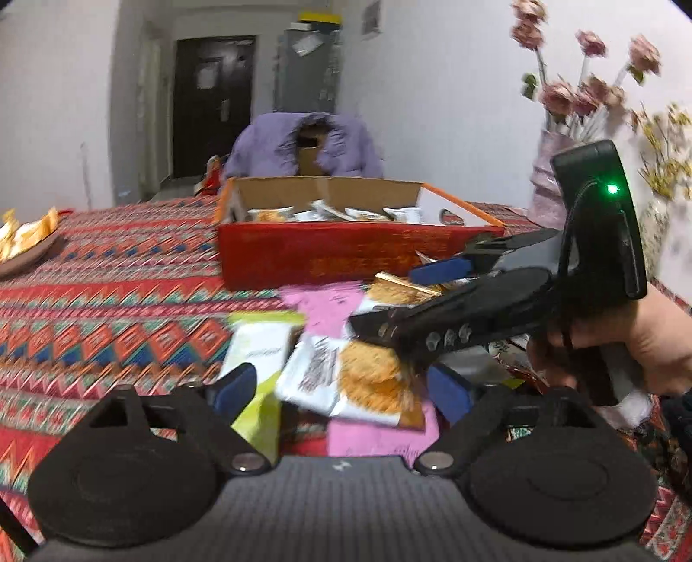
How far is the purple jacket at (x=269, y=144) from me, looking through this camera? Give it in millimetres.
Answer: 1113
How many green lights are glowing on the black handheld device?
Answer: There is one glowing green light.
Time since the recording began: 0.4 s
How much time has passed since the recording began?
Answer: 0.4 seconds
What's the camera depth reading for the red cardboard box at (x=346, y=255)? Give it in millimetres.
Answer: 315
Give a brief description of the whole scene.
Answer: A table covered with a patterned cloth holds an open box and several packaged snacks, with flowers standing to the right. A hand holds a black gripper device over the packets, and another gripper's dark fingers show at the bottom edge. Behind the table are pale walls, a dark door and a garment draped over a chair.
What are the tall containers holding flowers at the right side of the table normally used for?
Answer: They are vases, normally used for holding and displaying flowers.
